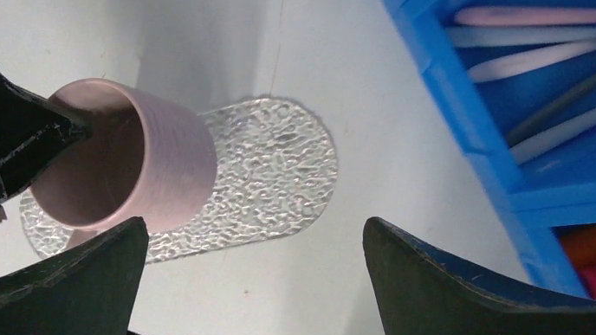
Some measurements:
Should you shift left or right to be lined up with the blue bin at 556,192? Right.
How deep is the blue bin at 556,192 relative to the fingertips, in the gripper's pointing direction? Approximately 1.8 inches.
